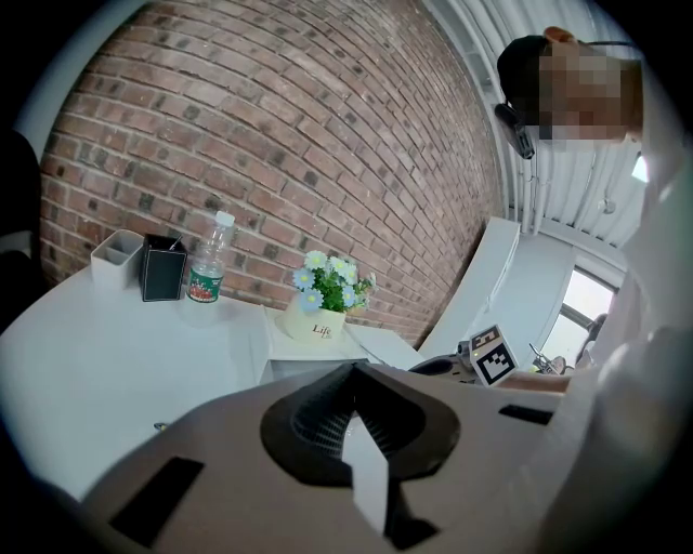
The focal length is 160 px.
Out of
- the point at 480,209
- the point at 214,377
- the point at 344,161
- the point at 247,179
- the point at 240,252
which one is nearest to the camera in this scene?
the point at 214,377

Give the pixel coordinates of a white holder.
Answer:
(114,256)

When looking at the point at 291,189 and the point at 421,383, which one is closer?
the point at 421,383

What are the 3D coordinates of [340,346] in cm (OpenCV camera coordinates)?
(-1.8, 14.9, 35.3)

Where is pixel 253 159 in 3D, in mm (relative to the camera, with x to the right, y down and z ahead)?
(-236, -305, 317)

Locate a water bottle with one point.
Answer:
[205, 269]

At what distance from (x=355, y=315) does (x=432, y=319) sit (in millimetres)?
912

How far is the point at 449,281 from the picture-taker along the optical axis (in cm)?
119.3

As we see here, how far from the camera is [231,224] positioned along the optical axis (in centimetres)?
24.6

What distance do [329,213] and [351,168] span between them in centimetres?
16.5

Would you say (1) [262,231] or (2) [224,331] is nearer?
(2) [224,331]

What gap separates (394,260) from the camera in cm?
73.4

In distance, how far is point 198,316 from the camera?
24.8cm

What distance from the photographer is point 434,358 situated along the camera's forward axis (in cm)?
30.6

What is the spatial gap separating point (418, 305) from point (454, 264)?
0.450 meters

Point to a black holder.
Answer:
(164, 267)

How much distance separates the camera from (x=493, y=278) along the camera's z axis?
3.267 ft

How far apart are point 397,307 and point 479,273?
2.579 feet

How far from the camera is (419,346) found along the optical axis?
141.2 centimetres

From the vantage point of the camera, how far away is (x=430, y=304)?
115.2 centimetres
